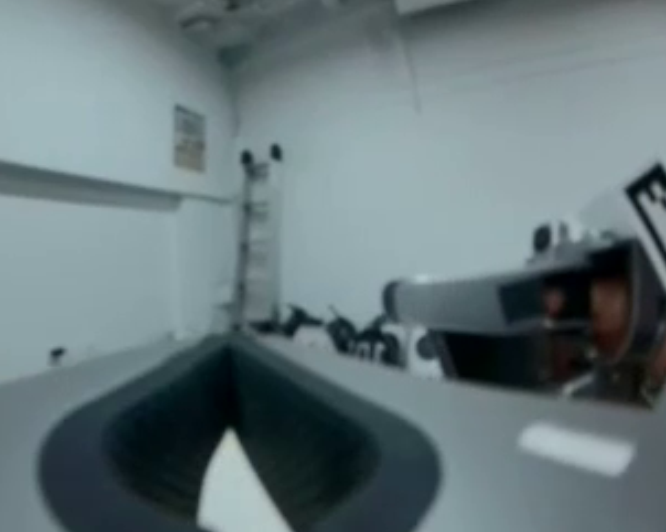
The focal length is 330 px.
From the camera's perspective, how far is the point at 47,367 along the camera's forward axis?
4.799 ft

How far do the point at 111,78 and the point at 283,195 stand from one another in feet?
5.890

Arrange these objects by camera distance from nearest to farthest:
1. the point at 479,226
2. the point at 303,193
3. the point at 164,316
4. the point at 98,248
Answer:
1. the point at 98,248
2. the point at 164,316
3. the point at 479,226
4. the point at 303,193

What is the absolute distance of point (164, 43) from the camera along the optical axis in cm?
201.2

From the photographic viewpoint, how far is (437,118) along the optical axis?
2.591m

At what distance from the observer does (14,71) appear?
97.0 centimetres

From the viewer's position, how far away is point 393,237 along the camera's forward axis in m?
2.794

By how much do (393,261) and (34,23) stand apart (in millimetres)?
3025

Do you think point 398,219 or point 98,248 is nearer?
point 98,248

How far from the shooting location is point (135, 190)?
6.605 ft

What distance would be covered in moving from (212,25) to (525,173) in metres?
2.896

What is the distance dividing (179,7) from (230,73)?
0.987 metres

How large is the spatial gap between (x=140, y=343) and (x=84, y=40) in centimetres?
213.4

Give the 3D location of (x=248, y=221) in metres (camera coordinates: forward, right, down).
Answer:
(3.029, -0.776, -0.395)

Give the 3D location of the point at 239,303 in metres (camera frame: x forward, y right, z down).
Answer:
(3.062, -0.842, 0.369)

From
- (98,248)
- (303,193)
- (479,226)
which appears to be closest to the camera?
(98,248)

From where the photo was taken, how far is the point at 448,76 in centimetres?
251.8

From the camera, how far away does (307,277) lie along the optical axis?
3014 mm

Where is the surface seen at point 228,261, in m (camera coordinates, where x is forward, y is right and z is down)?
(3.070, -0.969, -0.017)

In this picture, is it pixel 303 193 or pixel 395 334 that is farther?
pixel 303 193

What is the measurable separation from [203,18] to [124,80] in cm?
107.9

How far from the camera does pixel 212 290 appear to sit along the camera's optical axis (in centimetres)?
287.8
